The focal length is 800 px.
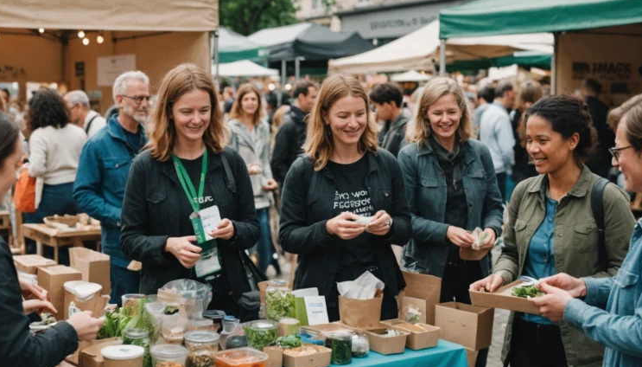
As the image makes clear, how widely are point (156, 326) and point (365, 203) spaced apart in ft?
3.81

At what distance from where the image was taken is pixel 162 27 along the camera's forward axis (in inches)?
254

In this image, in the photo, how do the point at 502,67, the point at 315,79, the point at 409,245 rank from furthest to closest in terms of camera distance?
the point at 315,79 > the point at 502,67 > the point at 409,245

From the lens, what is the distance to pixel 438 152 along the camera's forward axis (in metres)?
3.94

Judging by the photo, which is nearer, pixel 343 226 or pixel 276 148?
pixel 343 226

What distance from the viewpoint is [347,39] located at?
14584 mm

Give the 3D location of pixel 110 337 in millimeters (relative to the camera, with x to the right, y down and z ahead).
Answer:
(-703, 511, 2617)

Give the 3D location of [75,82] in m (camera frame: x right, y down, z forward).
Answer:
(-3.19, -1.31, 10.30)

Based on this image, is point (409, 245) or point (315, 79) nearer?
point (409, 245)

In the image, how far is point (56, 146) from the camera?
6.17 meters

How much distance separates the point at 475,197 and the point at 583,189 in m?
0.97

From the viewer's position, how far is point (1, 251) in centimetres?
197

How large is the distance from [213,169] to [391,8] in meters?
26.7

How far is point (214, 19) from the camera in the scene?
22.2ft

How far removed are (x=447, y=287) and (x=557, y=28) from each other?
3.78 metres

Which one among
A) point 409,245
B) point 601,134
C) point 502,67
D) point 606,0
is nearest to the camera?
point 409,245

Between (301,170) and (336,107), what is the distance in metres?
0.31

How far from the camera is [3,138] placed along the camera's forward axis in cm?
207

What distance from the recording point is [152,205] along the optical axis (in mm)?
3249

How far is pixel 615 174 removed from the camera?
935 cm

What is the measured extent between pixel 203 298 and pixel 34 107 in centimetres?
397

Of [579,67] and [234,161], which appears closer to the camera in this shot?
[234,161]

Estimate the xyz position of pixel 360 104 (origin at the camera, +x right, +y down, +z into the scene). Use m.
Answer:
(0.17, -0.33, 3.39)
